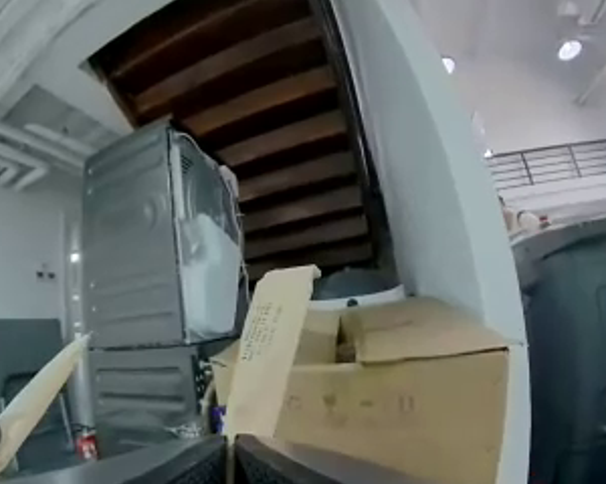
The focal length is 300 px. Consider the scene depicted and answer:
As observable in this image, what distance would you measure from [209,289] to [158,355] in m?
0.279

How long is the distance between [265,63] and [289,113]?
1.087ft

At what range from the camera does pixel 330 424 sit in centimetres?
46.6

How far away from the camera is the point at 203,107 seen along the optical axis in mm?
1741

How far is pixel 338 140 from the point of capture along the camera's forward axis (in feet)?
6.269

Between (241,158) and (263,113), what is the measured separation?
1.068ft

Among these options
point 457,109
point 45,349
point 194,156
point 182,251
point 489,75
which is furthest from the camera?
point 489,75

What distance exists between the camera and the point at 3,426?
0.163m

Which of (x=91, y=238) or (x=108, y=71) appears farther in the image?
(x=108, y=71)

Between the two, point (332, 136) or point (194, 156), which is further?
point (332, 136)

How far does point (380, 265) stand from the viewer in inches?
95.50

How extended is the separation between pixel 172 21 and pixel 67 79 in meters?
0.664

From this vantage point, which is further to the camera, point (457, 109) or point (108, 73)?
point (108, 73)

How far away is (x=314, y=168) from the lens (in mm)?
2053

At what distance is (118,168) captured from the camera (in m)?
1.042

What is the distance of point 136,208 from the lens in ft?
3.236

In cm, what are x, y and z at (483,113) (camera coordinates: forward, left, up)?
(478.0, -301.1, 213.6)

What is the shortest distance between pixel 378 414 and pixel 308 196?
1.899 meters

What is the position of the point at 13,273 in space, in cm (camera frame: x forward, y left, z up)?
(168.1, 217.9, -17.5)

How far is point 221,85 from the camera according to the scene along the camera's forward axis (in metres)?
1.617

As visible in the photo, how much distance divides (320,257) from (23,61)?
2368 mm

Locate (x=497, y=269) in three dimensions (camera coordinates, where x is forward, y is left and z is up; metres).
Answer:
(0.671, -0.451, -0.052)

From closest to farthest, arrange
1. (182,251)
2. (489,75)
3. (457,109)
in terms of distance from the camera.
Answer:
(457,109) < (182,251) < (489,75)
